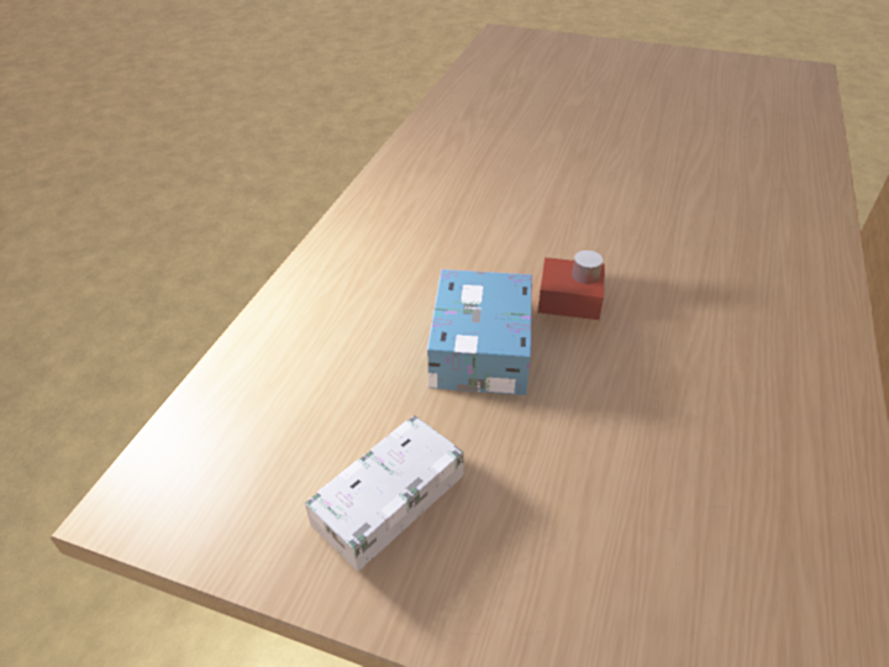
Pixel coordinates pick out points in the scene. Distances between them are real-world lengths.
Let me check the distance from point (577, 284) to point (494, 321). 133 millimeters
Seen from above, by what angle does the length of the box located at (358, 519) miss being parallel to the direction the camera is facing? 44°
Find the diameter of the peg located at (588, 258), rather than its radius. 31 millimeters
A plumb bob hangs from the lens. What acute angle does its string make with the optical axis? 47°
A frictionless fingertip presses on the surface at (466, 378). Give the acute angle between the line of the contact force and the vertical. 90°
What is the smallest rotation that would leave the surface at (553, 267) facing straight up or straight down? 0°
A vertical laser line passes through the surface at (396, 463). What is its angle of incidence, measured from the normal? 0°
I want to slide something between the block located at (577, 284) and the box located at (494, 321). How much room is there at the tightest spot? 10 millimeters
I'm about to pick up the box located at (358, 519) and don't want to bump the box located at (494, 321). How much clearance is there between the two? 67 millimeters
